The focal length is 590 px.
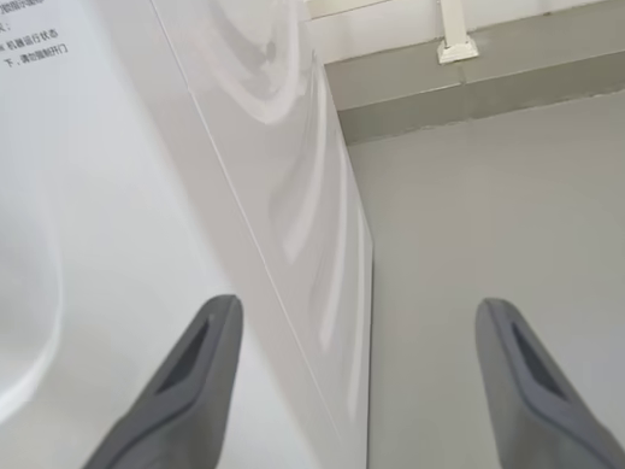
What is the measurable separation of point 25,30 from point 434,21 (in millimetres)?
919

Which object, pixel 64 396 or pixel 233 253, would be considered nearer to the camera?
pixel 233 253

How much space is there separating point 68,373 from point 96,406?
3.3 centimetres

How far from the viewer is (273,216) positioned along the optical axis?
0.393 metres

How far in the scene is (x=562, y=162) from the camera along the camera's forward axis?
2.691 feet

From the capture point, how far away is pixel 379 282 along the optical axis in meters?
0.740

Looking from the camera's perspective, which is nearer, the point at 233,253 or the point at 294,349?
the point at 233,253

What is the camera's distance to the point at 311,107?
545 mm

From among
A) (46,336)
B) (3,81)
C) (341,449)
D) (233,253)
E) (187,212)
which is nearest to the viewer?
(3,81)

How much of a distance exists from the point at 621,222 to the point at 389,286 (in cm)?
29.1

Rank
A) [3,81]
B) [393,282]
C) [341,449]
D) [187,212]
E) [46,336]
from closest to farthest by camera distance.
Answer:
[3,81]
[187,212]
[46,336]
[341,449]
[393,282]

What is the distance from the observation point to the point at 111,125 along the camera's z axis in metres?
0.258

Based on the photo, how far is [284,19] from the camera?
49.5 cm

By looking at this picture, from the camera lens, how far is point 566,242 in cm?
69.3

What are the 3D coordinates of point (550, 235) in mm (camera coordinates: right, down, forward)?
(298, 1, 711)

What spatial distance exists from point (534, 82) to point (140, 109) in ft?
2.694

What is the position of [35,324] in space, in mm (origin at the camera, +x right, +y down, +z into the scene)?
(-164, 54, 363)

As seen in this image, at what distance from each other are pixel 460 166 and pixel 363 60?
345mm

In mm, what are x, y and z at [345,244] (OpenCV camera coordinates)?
(37, 9, 594)

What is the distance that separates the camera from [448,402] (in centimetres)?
57.4

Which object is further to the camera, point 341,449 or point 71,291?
point 341,449

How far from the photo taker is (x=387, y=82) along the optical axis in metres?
1.020

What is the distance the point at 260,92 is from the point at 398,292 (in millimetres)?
385
